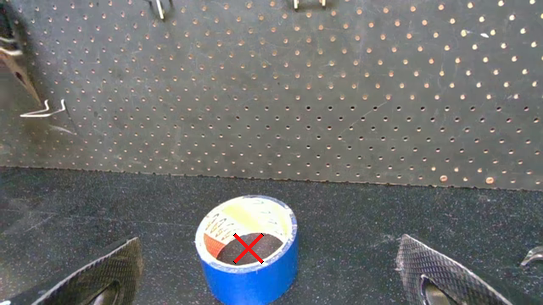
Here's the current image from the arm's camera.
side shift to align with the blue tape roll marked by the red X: 2.6 centimetres left
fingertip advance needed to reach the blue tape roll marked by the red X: 13.5 centimetres
